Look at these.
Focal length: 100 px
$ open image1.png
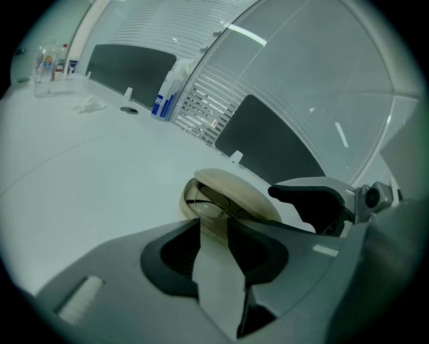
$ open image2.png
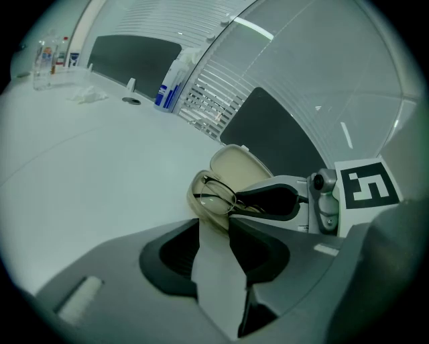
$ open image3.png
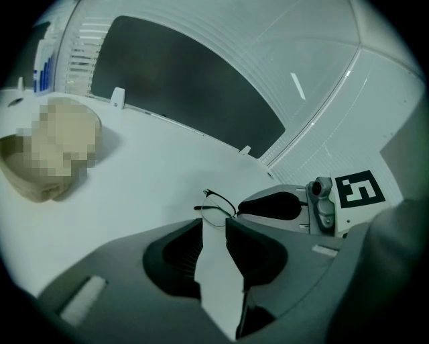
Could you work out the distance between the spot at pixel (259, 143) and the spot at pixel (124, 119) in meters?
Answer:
Just about 0.561m.
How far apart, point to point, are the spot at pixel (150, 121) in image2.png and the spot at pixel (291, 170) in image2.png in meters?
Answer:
I get 0.576m.
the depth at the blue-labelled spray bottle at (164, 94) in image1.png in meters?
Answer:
The camera is 0.299m from the blue-labelled spray bottle at (164, 94) in image1.png.
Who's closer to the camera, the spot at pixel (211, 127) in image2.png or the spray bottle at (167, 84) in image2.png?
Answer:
the spray bottle at (167, 84) in image2.png
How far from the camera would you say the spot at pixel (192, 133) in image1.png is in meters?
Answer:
0.432m from the camera.
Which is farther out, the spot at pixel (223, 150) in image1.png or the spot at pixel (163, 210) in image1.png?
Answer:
The spot at pixel (223, 150) in image1.png is more distant.
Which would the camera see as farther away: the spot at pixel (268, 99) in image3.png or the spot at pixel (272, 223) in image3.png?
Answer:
I think the spot at pixel (268, 99) in image3.png.
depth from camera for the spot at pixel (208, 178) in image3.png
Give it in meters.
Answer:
It's about 0.220m away.
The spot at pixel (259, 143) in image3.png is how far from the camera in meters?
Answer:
Close to 0.503m.
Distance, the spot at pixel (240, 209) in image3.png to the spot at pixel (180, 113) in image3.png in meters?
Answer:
Best guess: 0.322m.
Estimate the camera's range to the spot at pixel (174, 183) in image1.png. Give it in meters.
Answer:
Maybe 0.176m.
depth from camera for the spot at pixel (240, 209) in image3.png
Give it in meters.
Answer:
I'd estimate 0.150m.
